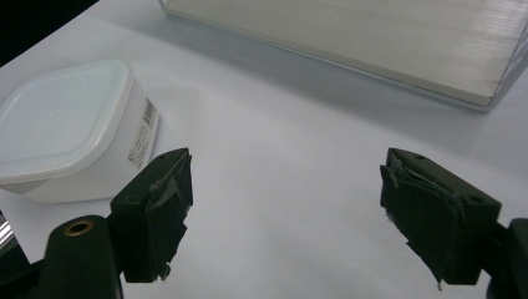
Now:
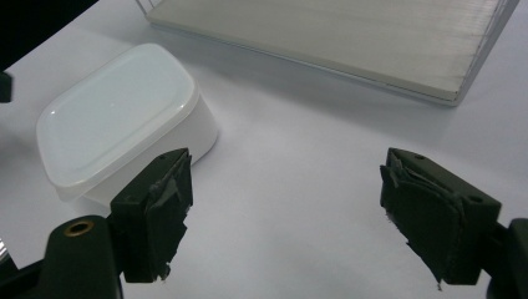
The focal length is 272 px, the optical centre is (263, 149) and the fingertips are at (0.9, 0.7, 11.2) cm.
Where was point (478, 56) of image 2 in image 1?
[517, 61]
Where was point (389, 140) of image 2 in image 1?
[405, 142]
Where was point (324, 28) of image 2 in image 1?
[347, 25]
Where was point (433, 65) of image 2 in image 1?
[465, 68]
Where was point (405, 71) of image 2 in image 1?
[434, 73]
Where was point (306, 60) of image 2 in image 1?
[327, 57]
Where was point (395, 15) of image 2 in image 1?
[423, 15]
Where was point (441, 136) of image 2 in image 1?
[469, 142]
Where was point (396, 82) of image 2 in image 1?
[423, 84]
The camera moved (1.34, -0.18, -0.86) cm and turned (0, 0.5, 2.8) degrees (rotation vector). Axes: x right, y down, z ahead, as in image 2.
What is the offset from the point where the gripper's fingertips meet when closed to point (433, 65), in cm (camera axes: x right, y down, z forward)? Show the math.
In image 1: (465, 68)
Lens distortion: small
Without the rotation = (465, 68) rotated by (0, -0.5, -2.8) degrees = (457, 59)
Parallax in x = 457 - 433 = 24 px
Pixels from centre = 457 - 263 = 194 px
Depth = (focal length * move right - pixels from centre * move ahead) / parallax = (272 * 1.34 - 194 * (-0.86)) / 24 = (364.48 - (-166.84)) / 24 = 531.32 / 24 = 22.1 cm
Right of the camera: about 14.0 cm
Down from the camera: about -6.9 cm
Offset = (right, down, depth) - fingertips = (14.0, -6.9, 22.1) - (0.9, 0.7, 11.2) = (13.1, -7.6, 10.9) cm
Between the fingers? no
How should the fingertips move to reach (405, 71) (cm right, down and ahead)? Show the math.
In image 1: (434, 73)
Lens distortion: small
Without the rotation = (434, 73) rotated by (0, -0.5, -2.8) degrees = (427, 65)
Parallax in x = 427 - 405 = 22 px
Pixels from centre = 427 - 263 = 164 px
Depth = (focal length * move right - pixels from centre * move ahead) / parallax = (272 * 1.34 - 164 * (-0.86)) / 22 = (364.48 - (-141.04)) / 22 = 505.52 / 22 = 23.0 cm
Right of the camera = (x - centre x) * depth / focal length = (405 - 263) * 23.0 / 272 = 12.0 cm
Down from the camera = (y - centre y) * depth / focal length = (71 - 149) * 23.0 / 272 = -6.6 cm
Offset = (right, down, depth) - fingertips = (12.0, -6.6, 23.0) - (0.9, 0.7, 11.2) = (11.1, -7.3, 11.8) cm
Between the fingers? no
